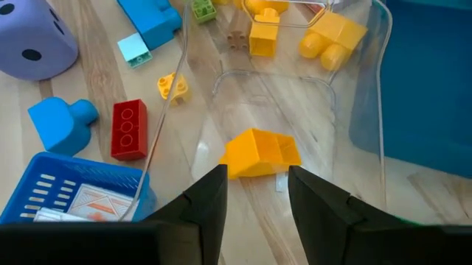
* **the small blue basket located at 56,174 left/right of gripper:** Left.
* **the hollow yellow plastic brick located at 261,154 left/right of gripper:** Right.
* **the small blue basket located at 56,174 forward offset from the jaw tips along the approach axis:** 11 cm.
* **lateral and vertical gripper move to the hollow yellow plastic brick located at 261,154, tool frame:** Right 1 cm / down 3 cm.
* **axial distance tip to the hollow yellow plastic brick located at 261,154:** 9 cm.
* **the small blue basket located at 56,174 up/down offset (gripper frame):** Down 6 cm.
